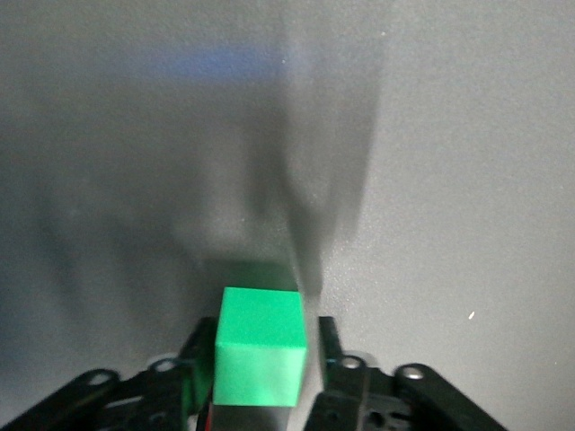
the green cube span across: 1.3 inches.
